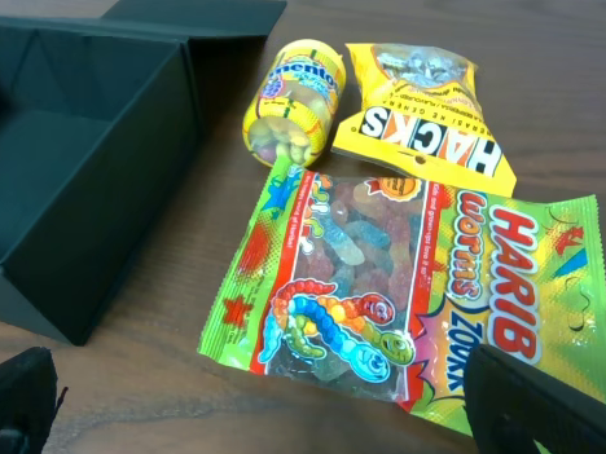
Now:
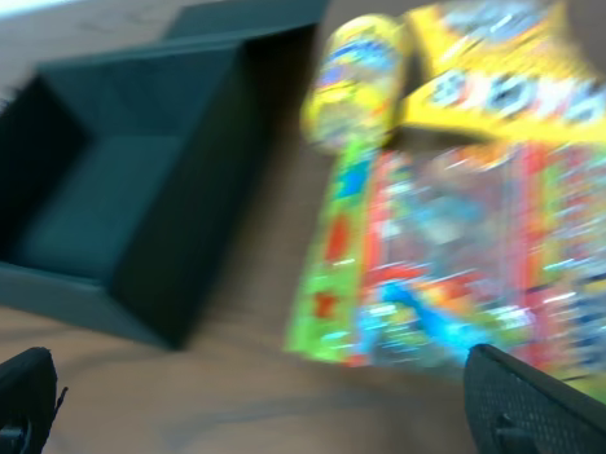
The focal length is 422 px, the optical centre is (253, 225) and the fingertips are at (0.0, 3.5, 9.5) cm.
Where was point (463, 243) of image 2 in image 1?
[368, 266]
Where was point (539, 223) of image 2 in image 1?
[434, 256]
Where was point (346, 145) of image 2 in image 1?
[276, 159]
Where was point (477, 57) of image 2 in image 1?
[401, 99]
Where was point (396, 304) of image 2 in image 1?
[302, 318]
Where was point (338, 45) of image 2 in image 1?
[281, 62]
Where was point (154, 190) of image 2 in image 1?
[77, 175]
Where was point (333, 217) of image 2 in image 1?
[255, 227]
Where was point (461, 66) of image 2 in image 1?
[387, 105]
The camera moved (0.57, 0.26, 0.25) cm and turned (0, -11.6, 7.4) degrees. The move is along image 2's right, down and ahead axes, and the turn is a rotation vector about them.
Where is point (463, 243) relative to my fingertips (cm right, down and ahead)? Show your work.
Match in image 1: (368, 266)
Lens distortion: small
With the camera's turn undone = (368, 266) rotated by (0, 11.6, -7.4) degrees = (471, 247)
Disparity in x = 471 - 463 = 8 px, too small to triangulate
Estimated depth ~ 20.4 cm
Right of the camera = (x - centre x) * depth / focal length = (463 - 253) * 20.4 / 422 = 10.2 cm
Down from the camera = (y - centre y) * depth / focal length = (243 - 225) * 20.4 / 422 = 0.9 cm
Offset = (right, down, depth) - fingertips = (10.2, 0.9, 20.4) - (0.0, 3.5, 9.5) = (10.2, -2.6, 10.9) cm
If I closed now, would that point be between the fingertips? no
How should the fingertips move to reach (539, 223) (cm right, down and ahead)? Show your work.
Match in image 1: (434, 256)
Lens distortion: small, but the parallax is too slight for a reliable depth
Estimated depth ~ 19.9 cm
Right of the camera = (x - centre x) * depth / focal length = (539 - 253) * 19.9 / 422 = 13.5 cm
Down from the camera = (y - centre y) * depth / focal length = (223 - 225) * 19.9 / 422 = -0.1 cm
Offset = (right, down, depth) - fingertips = (13.5, -0.1, 19.9) - (0.0, 3.5, 9.5) = (13.5, -3.6, 10.4) cm
If I closed now, would that point be between the fingertips? no
